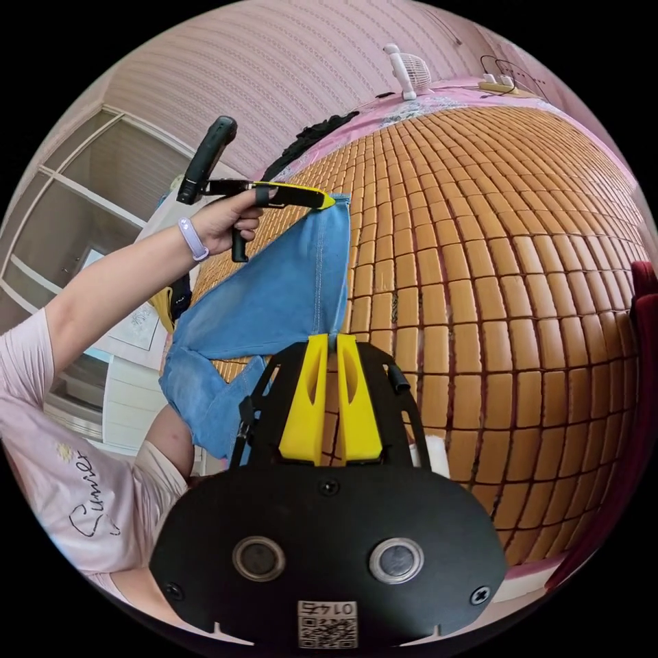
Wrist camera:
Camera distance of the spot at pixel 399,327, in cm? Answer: 16.9 cm.
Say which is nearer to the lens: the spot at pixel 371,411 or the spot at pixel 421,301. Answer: The spot at pixel 371,411.
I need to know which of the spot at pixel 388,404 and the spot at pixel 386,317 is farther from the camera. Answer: The spot at pixel 386,317.
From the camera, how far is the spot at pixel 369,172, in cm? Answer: 29.7 cm.
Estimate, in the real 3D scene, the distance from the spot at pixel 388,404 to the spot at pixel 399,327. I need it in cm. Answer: 10.9 cm.
